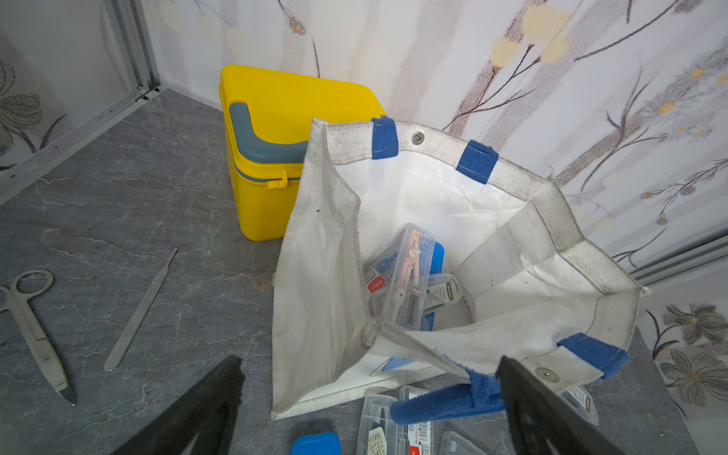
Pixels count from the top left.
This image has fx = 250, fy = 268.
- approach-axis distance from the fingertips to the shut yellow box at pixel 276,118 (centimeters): 23
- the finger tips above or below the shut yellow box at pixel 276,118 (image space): below
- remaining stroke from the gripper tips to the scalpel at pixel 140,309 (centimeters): 13
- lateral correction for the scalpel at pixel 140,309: left
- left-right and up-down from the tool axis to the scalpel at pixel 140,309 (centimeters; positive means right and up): [-24, -10]
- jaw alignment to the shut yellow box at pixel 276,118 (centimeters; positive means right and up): [-10, 6]
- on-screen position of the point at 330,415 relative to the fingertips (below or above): below
